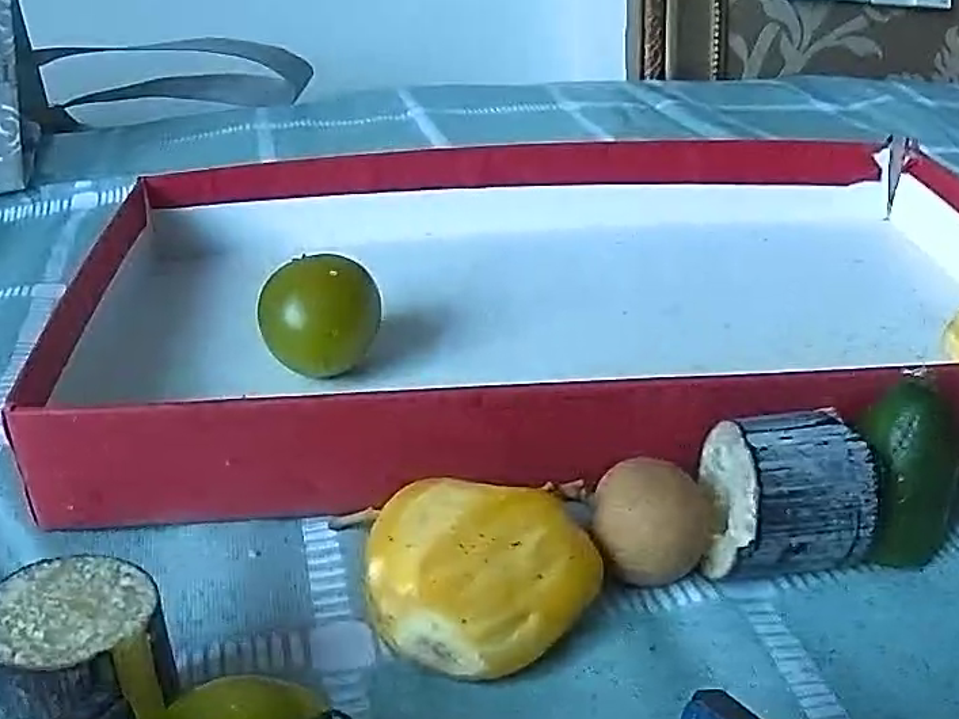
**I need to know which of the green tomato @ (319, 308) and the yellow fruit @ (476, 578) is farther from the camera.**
The green tomato is the farther one.

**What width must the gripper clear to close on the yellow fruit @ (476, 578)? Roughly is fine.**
Around 5 cm, I'd say.

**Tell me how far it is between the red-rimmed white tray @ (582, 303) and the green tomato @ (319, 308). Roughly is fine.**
Roughly 10 cm.

